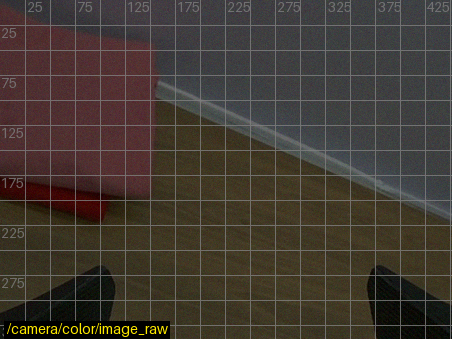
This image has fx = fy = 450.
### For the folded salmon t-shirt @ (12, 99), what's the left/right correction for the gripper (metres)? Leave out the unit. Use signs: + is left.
+0.224

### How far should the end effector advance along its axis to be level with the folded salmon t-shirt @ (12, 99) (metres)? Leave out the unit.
0.277

